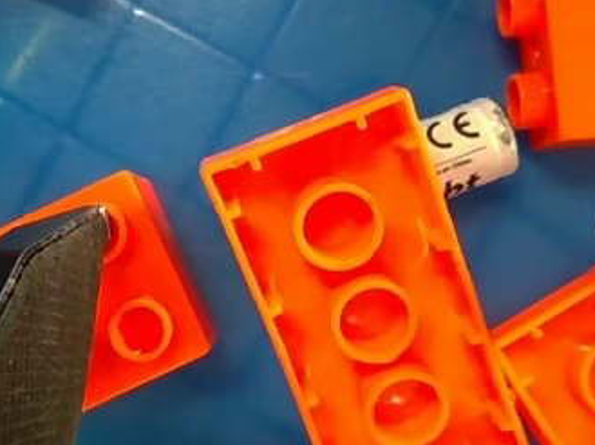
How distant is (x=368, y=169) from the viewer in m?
0.11

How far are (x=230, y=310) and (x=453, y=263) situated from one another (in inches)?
1.68

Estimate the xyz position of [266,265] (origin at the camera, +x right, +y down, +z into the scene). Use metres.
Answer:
(-0.005, 0.007, 0.114)

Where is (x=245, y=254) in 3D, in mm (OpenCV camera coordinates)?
(-8, 5, 113)

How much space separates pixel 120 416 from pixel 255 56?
0.234 feet

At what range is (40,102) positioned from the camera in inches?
5.13

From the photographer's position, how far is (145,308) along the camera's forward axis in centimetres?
11.6

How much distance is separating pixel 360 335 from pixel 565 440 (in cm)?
4.0

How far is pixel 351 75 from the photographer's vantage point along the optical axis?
134 millimetres

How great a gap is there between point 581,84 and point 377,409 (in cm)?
6.3

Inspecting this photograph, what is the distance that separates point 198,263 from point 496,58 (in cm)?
6.8

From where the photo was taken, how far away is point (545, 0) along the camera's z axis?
0.392ft

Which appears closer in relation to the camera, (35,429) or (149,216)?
(35,429)

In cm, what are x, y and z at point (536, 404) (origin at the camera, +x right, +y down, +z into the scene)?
(3.9, 3.0, 12.3)

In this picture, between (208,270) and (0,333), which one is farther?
(208,270)

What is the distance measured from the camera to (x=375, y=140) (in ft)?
0.37

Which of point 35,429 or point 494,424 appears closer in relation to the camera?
point 35,429

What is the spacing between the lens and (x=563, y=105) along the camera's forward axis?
11.9 cm

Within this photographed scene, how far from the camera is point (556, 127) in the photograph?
0.398ft

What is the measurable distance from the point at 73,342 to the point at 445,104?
8.2cm

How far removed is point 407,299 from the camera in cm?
11.2
